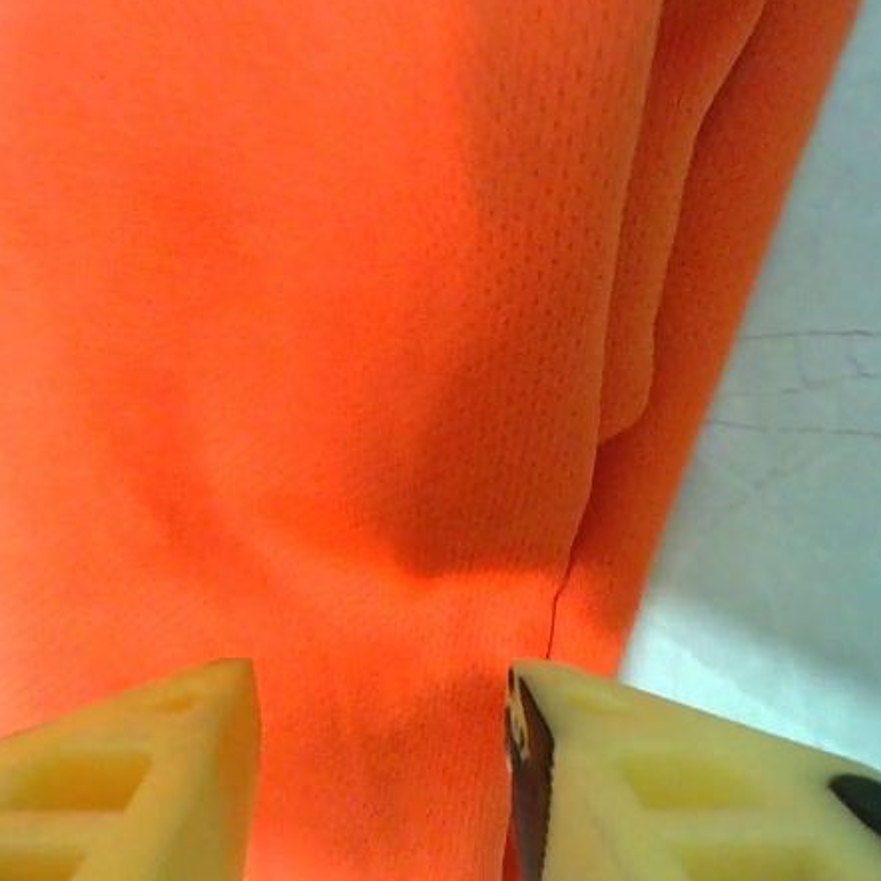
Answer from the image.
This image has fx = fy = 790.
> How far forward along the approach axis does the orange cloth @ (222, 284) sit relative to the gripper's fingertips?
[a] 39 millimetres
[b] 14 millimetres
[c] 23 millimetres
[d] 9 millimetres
a
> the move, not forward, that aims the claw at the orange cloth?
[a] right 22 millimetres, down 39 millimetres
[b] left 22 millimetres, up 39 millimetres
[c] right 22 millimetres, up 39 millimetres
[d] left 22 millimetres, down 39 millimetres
b
